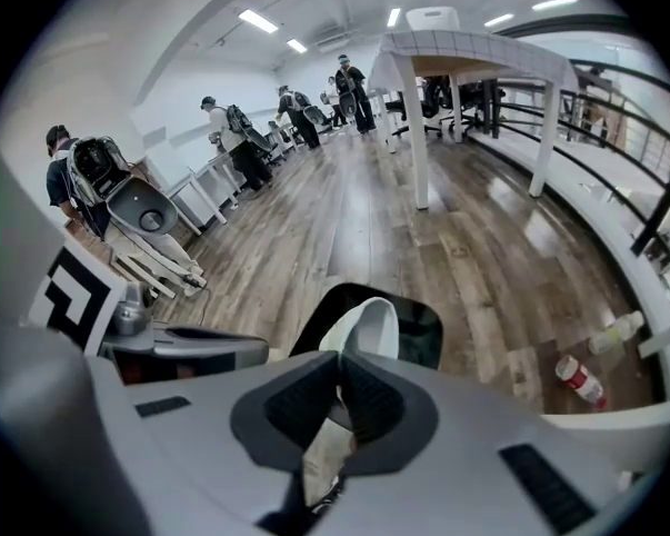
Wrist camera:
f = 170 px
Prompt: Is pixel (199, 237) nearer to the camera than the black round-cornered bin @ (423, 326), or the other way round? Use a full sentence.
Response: Of the black round-cornered bin @ (423, 326) and pixel (199, 237), nearest the camera position is the black round-cornered bin @ (423, 326).

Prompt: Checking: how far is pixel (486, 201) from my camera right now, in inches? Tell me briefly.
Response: Looking through the camera, pixel (486, 201) is about 25.4 in away.

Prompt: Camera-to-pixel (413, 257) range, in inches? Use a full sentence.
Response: Seen from the camera, pixel (413, 257) lies at a depth of 24.3 in.

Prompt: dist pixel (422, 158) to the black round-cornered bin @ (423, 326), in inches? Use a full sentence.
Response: Measured point to point, pixel (422, 158) and the black round-cornered bin @ (423, 326) are 26.9 in apart.

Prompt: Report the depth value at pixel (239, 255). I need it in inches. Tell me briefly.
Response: Pixel (239, 255) lies at roughly 46.5 in from the camera.

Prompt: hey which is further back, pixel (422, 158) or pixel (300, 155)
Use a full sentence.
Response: From the camera's viewpoint, the farther of pixel (422, 158) and pixel (300, 155) is pixel (300, 155).

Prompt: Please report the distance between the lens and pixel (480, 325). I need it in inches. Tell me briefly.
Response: The range from the camera to pixel (480, 325) is 14.9 in.

